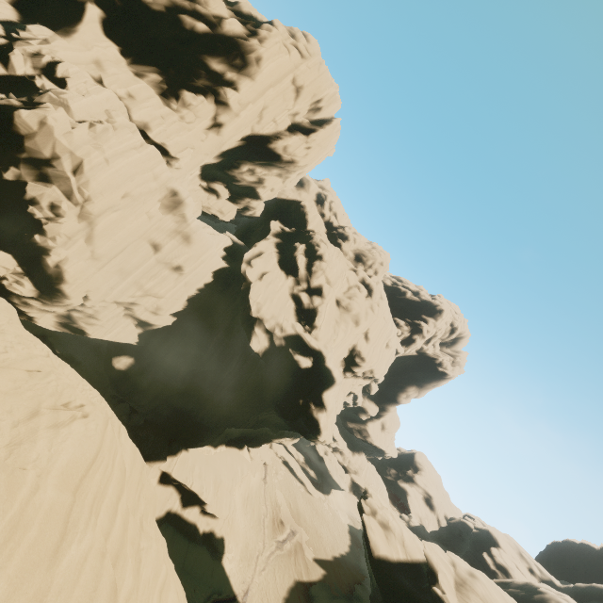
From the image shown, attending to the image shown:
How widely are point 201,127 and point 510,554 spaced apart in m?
72.0

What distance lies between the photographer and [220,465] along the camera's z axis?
38.7 metres

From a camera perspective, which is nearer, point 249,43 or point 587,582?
point 249,43

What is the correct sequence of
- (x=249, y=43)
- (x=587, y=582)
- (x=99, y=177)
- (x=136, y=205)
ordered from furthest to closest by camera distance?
1. (x=587, y=582)
2. (x=249, y=43)
3. (x=136, y=205)
4. (x=99, y=177)

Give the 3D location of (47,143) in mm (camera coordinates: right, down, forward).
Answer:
(-15765, -9798, 18719)

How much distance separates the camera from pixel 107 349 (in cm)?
2869

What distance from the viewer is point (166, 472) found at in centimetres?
3125

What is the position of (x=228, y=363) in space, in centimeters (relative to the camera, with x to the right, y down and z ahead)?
(-758, 641, 3131)

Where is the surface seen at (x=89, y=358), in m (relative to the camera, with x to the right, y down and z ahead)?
(-20.36, 5.49, 29.02)

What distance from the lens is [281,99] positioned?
97.7ft

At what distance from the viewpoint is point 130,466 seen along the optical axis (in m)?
12.3

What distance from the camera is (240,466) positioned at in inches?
1678

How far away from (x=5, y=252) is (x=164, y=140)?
13.6 meters

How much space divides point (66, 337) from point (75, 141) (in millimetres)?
18198

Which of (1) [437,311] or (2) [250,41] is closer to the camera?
(2) [250,41]

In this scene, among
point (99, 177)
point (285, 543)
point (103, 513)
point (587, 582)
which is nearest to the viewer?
point (103, 513)

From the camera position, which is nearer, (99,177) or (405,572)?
(99,177)

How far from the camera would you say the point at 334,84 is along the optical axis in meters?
34.9

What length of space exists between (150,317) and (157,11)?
25.0 m

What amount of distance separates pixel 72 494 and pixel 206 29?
3223 cm

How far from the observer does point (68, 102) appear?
18797 millimetres

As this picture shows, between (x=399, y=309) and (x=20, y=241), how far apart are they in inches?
2192

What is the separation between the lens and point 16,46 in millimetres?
18891
